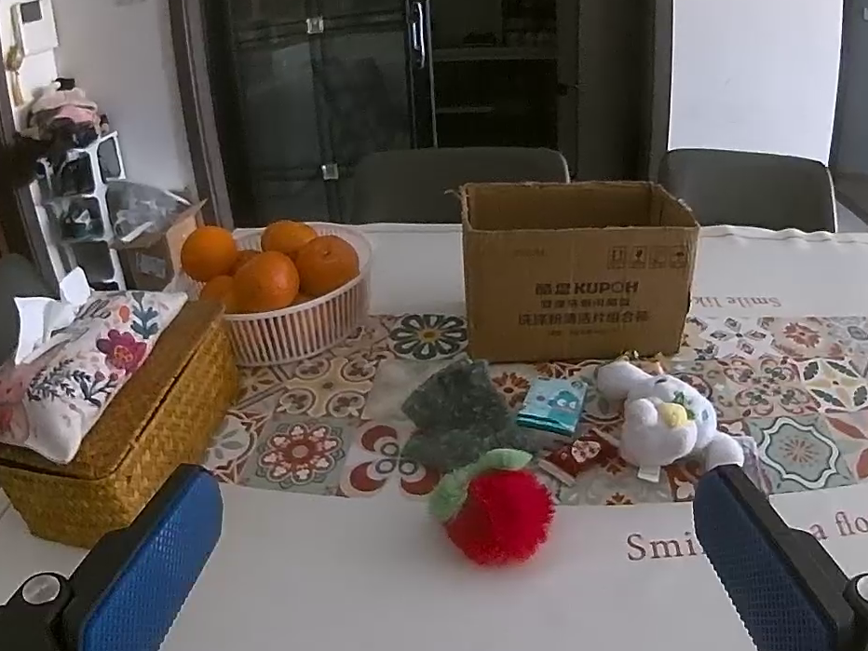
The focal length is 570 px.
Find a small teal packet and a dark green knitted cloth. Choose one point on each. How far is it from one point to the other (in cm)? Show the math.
Small teal packet: at (553, 402), depth ≈ 49.8 cm
Dark green knitted cloth: at (455, 419), depth ≈ 49.9 cm
Offset in the image plane ≈ 8.8 cm
Depth offset = 49.9 − 49.8 = 0.1 cm
Total distance = √(offset in the image plane² + depth offset²) = √(8.8² + 0.1²) = 8.8 cm
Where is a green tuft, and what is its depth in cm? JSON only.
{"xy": [449, 495], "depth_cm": 38.0}
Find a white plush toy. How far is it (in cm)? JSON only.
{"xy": [660, 424], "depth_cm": 42.2}
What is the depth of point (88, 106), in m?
1.622
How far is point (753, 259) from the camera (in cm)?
79.8
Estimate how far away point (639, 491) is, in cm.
43.6
